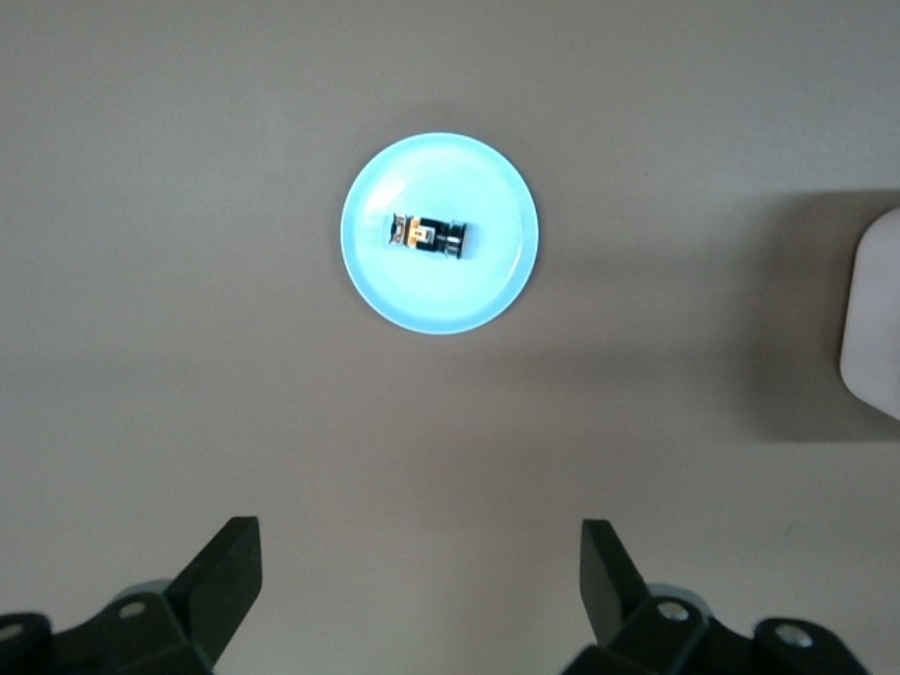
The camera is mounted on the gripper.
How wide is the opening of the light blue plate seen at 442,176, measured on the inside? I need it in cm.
Around 17.5 cm

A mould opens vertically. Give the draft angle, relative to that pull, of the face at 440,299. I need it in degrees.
Around 89 deg

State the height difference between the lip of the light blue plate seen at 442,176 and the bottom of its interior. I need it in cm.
Around 1.3 cm

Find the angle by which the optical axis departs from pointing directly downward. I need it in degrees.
Around 12 deg

